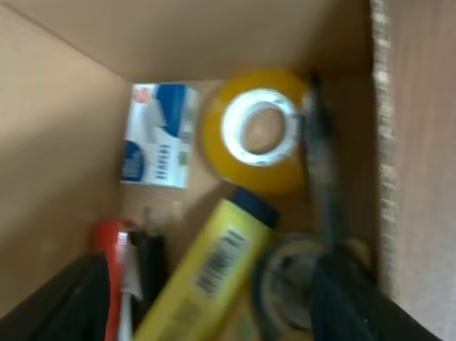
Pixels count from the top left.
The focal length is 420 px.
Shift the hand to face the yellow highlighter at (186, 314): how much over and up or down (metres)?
Left 0.006 m / down 0.055 m.
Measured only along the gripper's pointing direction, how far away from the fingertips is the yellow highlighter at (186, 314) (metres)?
0.034 m.
